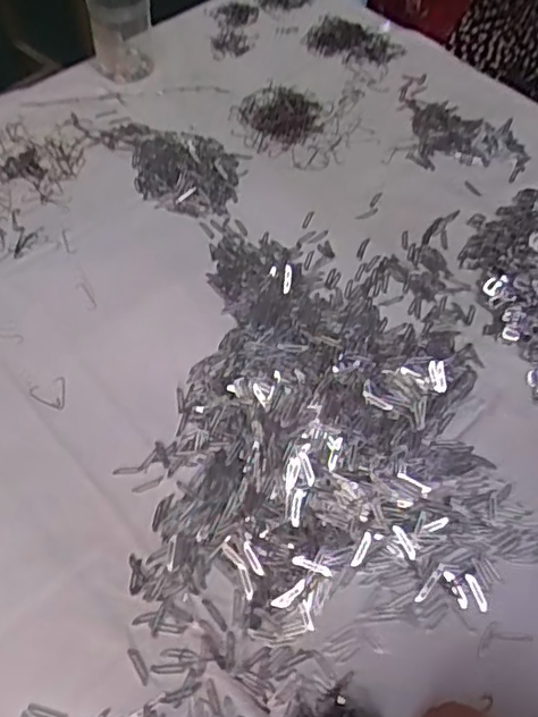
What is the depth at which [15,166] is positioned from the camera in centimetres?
91.9

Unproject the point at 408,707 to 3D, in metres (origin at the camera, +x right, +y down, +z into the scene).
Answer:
(0.116, 0.292, 0.566)

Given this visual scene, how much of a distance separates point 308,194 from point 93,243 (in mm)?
281

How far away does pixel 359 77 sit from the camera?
40.80 inches

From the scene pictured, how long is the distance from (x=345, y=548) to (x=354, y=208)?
0.46 m

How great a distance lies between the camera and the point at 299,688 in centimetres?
56.8

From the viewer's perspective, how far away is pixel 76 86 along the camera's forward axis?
102.2 cm

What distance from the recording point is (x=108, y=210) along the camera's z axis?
88.4 cm

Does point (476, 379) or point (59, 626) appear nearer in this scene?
point (59, 626)

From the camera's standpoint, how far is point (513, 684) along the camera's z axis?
579mm

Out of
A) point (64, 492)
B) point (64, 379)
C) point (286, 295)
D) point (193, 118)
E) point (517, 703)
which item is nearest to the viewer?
point (517, 703)

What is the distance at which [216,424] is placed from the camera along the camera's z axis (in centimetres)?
69.5

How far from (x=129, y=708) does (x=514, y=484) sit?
1.355 ft

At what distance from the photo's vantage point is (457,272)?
839 mm

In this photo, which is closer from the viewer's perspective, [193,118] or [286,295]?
[286,295]

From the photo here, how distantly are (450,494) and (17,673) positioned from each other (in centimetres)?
42.7

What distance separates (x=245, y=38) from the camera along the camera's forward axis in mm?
1099

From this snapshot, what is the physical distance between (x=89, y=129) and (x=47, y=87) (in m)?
0.12

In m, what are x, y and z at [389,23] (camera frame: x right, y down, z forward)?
(0.197, -0.548, 1.145)

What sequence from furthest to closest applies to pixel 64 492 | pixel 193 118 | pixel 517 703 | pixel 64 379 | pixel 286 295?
pixel 193 118 → pixel 286 295 → pixel 64 379 → pixel 64 492 → pixel 517 703

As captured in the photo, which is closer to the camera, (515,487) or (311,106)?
(515,487)

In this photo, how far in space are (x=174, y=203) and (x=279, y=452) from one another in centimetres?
39.8

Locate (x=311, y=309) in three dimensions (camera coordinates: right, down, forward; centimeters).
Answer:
(4.9, -5.7, 79.1)
